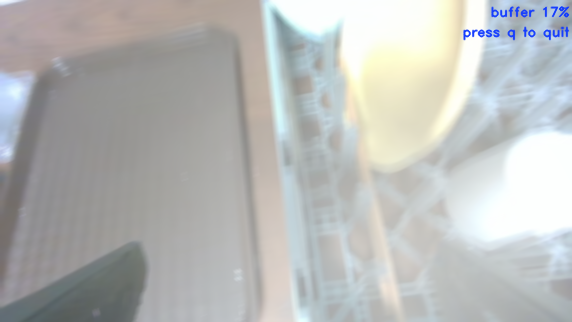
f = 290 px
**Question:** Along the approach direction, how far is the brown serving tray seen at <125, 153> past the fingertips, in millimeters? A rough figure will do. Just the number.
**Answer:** 254

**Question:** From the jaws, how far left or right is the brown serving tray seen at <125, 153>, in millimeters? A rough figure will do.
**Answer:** left 197

